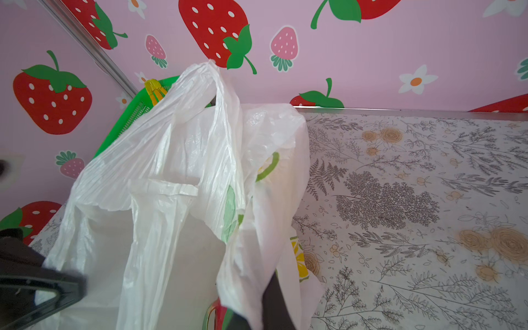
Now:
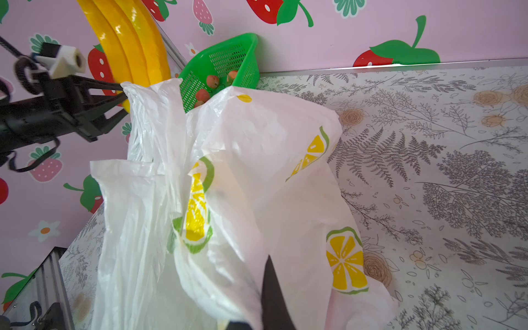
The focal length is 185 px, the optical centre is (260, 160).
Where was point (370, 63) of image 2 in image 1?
[300, 104]
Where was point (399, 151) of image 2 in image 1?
[321, 173]
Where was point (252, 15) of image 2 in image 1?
[205, 58]
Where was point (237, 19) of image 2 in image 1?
[190, 59]
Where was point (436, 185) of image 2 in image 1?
[343, 196]
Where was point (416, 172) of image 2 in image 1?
[332, 188]
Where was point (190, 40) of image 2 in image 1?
[141, 69]
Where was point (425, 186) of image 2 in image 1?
[337, 198]
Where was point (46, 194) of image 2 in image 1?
out of view
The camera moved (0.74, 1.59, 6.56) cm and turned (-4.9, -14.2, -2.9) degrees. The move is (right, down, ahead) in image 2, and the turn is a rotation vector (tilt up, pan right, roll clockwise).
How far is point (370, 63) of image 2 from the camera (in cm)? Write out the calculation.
In image 1: (300, 104)
Lens distortion: small, but non-square pixels can throw off triangulation
Depth by eye ≈ 40.6 cm
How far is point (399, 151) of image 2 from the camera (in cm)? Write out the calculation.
In image 1: (321, 173)
Lens distortion: small
Without the rotation = (321, 173) rotated by (4.9, 14.2, 2.9) degrees = (377, 162)
Shift in x = 377 − 399 = -22 px
Pixels from centre = 377 − 260 = 117 px
Depth = (focal length × move right − pixels from centre × move ahead) / shift = (185 × 0.74 − 117 × 6.56) / (-22) = (136.9 − 767.52) / (-22) = -630.62 / (-22) = 28.7 cm
